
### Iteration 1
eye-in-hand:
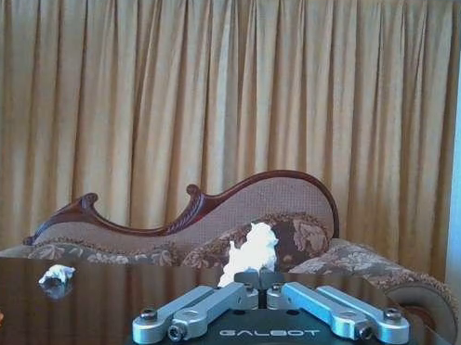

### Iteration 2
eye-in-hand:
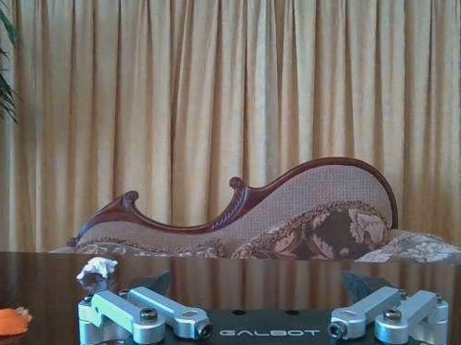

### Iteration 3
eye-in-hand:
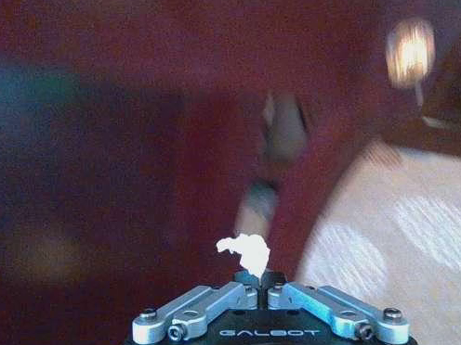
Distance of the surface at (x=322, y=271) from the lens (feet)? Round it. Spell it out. Four feet.
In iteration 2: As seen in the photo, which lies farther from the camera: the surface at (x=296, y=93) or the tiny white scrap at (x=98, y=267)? The surface at (x=296, y=93).
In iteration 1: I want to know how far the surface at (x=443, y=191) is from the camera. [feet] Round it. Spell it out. Eight feet.
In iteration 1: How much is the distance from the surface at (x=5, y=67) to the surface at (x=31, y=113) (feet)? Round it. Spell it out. One foot.
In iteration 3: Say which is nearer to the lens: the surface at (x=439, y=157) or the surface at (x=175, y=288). The surface at (x=175, y=288).
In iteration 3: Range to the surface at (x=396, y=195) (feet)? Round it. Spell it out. Five feet.
